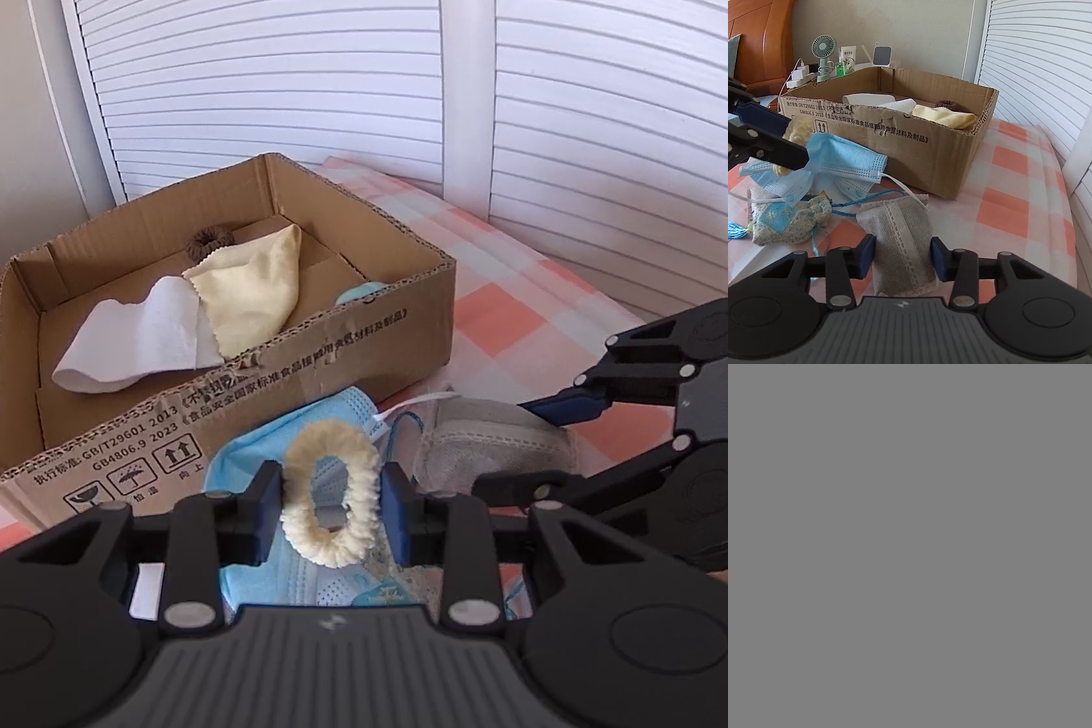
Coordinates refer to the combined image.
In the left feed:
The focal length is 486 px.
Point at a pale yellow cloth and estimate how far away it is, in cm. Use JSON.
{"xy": [253, 286], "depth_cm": 32.3}
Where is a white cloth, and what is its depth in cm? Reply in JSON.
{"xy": [137, 338], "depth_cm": 29.4}
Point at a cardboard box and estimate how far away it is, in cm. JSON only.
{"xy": [312, 364], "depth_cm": 22.2}
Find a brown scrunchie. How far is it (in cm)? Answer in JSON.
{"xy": [208, 241], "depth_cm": 40.3}
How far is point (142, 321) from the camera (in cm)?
30.6
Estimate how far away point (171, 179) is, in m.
0.79
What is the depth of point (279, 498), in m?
0.13
